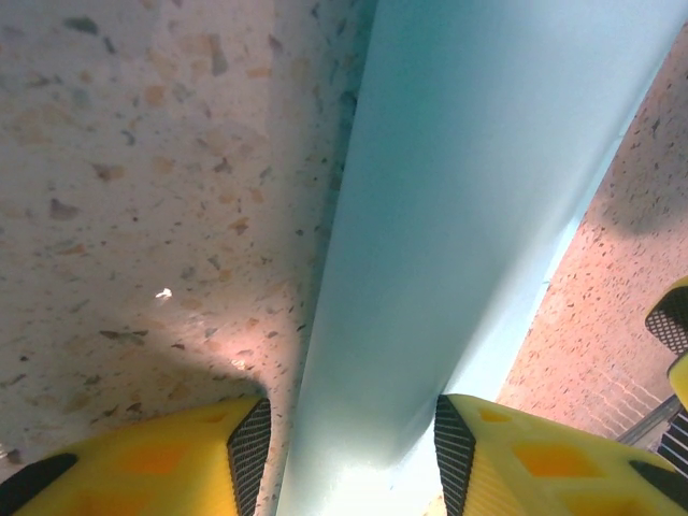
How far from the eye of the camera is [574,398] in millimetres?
233

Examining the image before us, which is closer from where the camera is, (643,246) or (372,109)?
(372,109)

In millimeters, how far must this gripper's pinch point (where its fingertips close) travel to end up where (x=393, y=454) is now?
22

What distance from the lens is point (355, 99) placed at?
0.218 ft

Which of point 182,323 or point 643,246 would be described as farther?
point 643,246

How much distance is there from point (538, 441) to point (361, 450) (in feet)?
0.15

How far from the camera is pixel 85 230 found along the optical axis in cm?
5.5

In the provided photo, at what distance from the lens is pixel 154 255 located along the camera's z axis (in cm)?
6.1

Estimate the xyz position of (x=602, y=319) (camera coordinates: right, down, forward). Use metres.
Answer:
(0.119, 0.029, 0.190)

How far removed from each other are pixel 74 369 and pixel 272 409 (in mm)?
43

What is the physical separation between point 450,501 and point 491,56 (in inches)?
3.19

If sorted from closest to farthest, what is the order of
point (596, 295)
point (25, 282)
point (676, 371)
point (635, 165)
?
point (25, 282)
point (676, 371)
point (635, 165)
point (596, 295)

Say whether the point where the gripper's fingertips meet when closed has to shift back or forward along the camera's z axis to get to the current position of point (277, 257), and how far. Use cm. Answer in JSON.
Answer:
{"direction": "back", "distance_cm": 1.9}

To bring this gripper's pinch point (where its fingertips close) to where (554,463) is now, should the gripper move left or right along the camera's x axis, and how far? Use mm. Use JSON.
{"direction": "right", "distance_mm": 30}

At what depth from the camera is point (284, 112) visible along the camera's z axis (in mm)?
61

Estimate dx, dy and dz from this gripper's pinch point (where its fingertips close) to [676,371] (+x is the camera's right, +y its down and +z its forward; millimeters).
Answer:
(78, -7, 6)

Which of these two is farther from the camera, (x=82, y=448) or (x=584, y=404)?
(x=584, y=404)

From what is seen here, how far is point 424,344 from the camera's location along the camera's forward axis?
3.40 inches

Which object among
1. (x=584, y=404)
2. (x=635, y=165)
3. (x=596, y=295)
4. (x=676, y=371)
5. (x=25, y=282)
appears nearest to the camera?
(x=25, y=282)

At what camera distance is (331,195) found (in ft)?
0.24

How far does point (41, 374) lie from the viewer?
0.06m

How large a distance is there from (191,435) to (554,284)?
0.404 feet

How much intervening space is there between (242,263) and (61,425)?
3.9cm

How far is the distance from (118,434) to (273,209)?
45 millimetres

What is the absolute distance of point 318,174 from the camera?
0.07m

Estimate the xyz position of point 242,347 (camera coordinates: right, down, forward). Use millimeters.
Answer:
(-19, 17, 80)

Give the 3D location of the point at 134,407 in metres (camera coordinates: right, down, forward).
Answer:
(-0.037, 0.027, 0.073)
